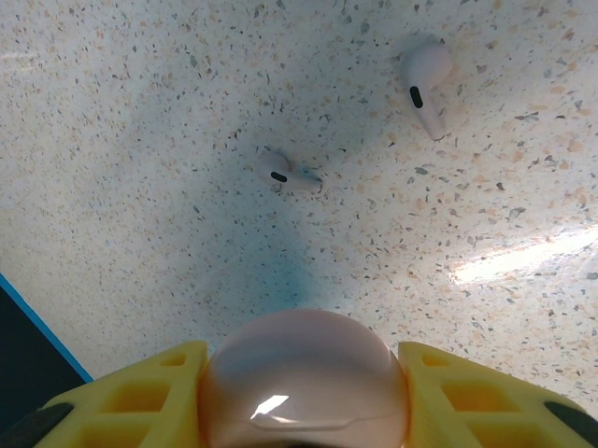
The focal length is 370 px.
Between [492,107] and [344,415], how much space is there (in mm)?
112

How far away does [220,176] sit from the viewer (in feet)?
0.662

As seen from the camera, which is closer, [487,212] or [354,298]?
[487,212]

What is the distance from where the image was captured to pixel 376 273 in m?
0.182

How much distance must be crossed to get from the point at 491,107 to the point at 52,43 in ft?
0.789

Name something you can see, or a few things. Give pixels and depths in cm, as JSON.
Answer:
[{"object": "pale pink charging case", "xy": [304, 378], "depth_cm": 7.0}]

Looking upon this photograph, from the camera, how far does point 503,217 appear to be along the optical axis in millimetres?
141

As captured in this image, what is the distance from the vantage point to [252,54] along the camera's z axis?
0.520 feet

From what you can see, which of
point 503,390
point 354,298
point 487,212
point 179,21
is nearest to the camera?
point 503,390

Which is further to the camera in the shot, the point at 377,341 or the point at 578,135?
the point at 578,135

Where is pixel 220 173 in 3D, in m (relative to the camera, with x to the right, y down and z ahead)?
(-0.044, -0.030, 0.201)

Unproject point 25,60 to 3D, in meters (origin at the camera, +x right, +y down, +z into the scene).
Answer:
(-0.178, -0.109, 0.234)

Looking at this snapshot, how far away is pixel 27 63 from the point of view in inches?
9.25

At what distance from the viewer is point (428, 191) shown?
15.0cm

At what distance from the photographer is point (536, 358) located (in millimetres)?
162

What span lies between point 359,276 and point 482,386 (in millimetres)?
121

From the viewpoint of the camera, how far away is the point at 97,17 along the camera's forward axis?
189mm
